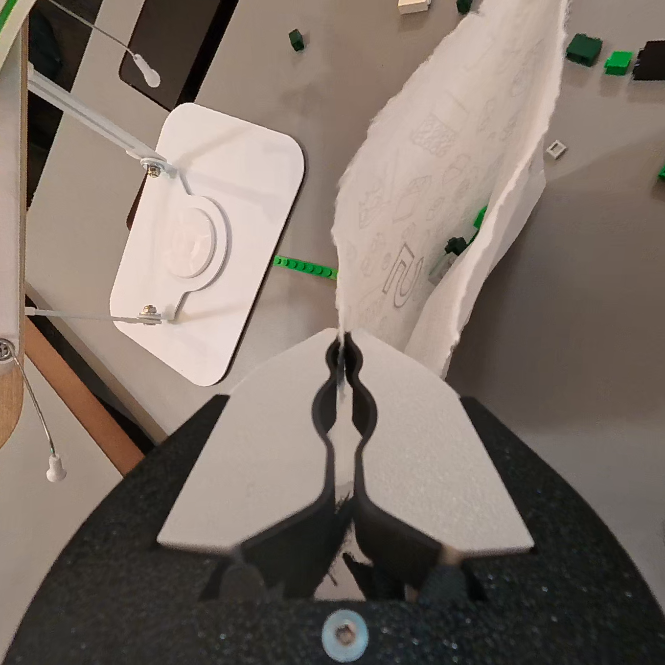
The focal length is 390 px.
please estimate depth for the grey table at <608, 349>
A. 81 cm
B. 153 cm
C. 23 cm
D. 43 cm
-> C
What's the range from the camera to the white paper bag at <456, 176>?
A. 22 cm
B. 13 cm
C. 8 cm
-> B
distance camera the surface at <522, 60>
A. 11 cm
B. 24 cm
-> A
closer one? the surface at <354, 95> / the surface at <3, 143>
A. the surface at <354, 95>
B. the surface at <3, 143>
-> B
Using depth, how far is the grey table at <608, 349> from the white paper bag at <456, 176>?
A. 9 cm
B. 2 cm
C. 17 cm
D. 4 cm
-> C
please estimate depth for the surface at <294, 13>
A. 34 cm
B. 344 cm
C. 73 cm
D. 158 cm
-> A
Would you say the surface at <444, 465> lies more than 17 cm from where the camera is?
A. Yes
B. No
-> B
